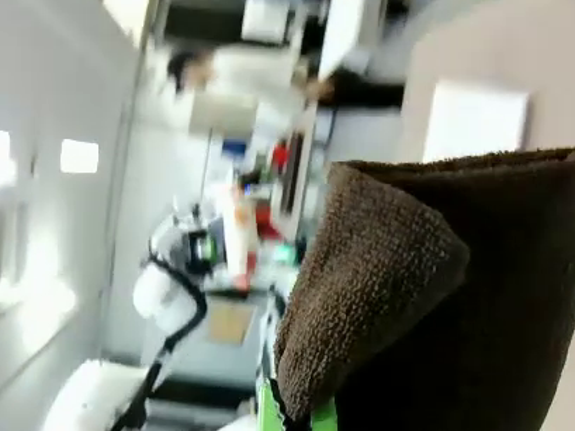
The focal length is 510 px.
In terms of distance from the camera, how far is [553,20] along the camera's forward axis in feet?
1.610

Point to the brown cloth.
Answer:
(463, 295)

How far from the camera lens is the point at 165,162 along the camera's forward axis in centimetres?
578.7

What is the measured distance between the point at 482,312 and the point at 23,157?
3.544 meters

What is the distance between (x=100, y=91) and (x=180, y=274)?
13.457 ft

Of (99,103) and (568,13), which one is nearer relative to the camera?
(568,13)

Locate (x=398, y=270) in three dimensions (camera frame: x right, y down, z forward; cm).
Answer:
(2.5, 1.2, 11.5)

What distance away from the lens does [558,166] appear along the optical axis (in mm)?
121

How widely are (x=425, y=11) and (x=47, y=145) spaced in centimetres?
282.8

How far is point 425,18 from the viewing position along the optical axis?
124.72 inches

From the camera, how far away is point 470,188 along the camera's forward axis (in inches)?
4.87

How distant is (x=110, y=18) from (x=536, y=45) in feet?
15.264

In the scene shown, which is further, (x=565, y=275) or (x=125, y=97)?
(x=125, y=97)

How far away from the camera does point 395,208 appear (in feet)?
0.388

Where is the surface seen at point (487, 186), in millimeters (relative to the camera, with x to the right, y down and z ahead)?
(50, -8, 123)

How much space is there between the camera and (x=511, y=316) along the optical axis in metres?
0.126

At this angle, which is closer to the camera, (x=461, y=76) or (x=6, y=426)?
(x=461, y=76)

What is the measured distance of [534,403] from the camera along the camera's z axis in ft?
0.436
